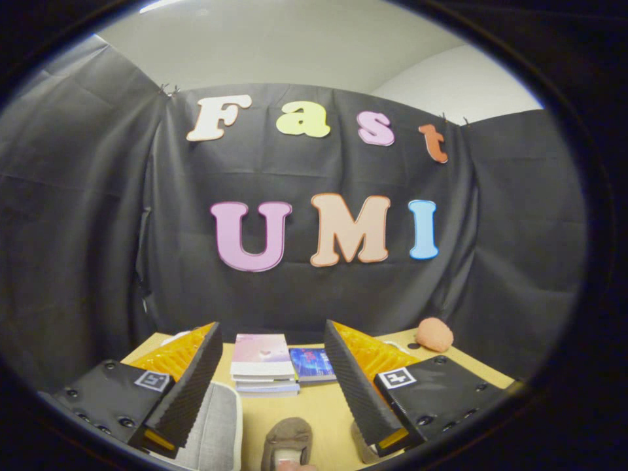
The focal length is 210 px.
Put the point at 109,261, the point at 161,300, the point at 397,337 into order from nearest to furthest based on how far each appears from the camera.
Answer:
1. the point at 109,261
2. the point at 161,300
3. the point at 397,337

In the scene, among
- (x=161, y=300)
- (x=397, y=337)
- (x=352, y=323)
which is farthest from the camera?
(x=352, y=323)

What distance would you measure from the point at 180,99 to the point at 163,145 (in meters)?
0.360

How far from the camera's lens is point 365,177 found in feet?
3.145

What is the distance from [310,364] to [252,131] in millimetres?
1052

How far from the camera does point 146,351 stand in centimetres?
47.0

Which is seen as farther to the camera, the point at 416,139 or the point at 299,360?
the point at 416,139

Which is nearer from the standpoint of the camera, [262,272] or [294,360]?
[294,360]

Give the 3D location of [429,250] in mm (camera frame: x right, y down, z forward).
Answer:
(616, 84, 1019)

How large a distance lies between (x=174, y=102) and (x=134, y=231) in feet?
2.539

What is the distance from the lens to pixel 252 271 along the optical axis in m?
0.841

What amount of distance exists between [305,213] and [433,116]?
136.3 centimetres

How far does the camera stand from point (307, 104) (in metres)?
0.913

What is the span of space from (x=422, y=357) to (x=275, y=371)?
0.568 m

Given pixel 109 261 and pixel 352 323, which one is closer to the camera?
pixel 109 261

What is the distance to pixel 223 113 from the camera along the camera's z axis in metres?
0.797

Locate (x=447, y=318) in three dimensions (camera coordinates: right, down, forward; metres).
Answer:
(0.822, 0.537, 1.003)

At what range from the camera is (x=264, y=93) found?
2.817ft

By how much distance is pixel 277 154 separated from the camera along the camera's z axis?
0.858 meters

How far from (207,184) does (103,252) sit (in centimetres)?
52.2

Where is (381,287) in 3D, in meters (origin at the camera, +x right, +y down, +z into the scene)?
(0.326, 0.274, 0.952)

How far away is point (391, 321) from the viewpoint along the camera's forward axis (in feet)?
3.129

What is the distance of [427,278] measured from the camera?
0.991 m
